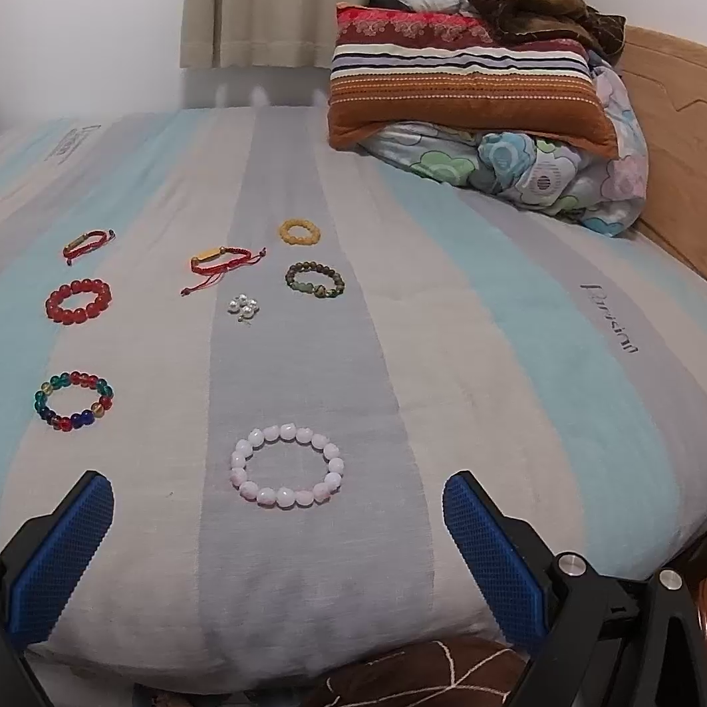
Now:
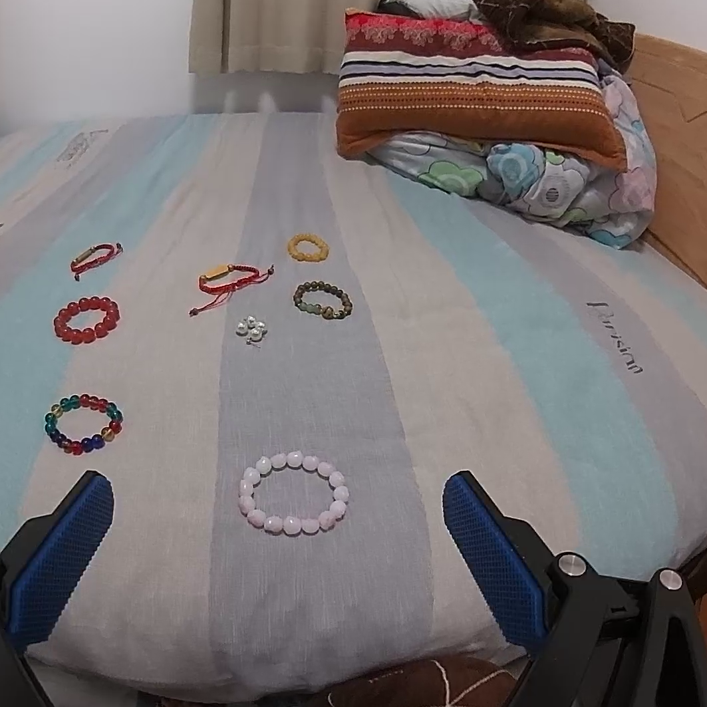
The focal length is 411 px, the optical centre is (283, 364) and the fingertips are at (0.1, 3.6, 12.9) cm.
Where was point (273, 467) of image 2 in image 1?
[266, 440]
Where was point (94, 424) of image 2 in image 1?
[84, 400]
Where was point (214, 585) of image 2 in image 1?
[204, 562]
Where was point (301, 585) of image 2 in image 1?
[295, 561]
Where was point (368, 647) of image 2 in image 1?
[364, 627]
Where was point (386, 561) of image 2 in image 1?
[383, 535]
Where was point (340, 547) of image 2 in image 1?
[335, 521]
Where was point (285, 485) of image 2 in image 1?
[278, 459]
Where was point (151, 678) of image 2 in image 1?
[141, 664]
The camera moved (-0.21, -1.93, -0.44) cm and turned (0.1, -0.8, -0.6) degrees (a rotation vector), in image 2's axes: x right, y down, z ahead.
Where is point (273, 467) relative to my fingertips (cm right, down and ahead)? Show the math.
In image 1: (266, 440)
Lens distortion: too large to triangulate
Depth ≈ 28.9 cm
Right of the camera ≈ -0.7 cm
Down from the camera ≈ 7.5 cm
From the fingertips = (right, down, depth) − fingertips = (-0.7, 7.5, 28.9) − (0.1, 3.6, 12.9) = (-0.8, 3.9, 16.0) cm
Would the fingertips close on that exact spot? no
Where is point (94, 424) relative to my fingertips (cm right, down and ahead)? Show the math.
In image 1: (84, 400)
Lens distortion: large, but it mostly cancels out here
Corrected for the turn = (84, 400) rotated by (-0.1, 0.8, 0.6) degrees = (91, 398)
Shift in y = 398 − 424 = -26 px
Pixels from centre = 398 − 364 = 34 px
Depth = (focal length × move down − pixels from centre × move ahead) / shift = (411 × (-1.93) − 34 × (-0.44)) / (-26) = (-793.23 − (-14.96)) / (-26) = -778.27 / (-26) = 29.9 cm
Right of the camera ≈ -15.0 cm
Down from the camera ≈ 4.8 cm
From the fingertips = (right, down, depth) − fingertips = (-15.0, 4.8, 29.9) − (0.1, 3.6, 12.9) = (-15.1, 1.2, 17.0) cm
Would the fingertips close on that exact spot? no
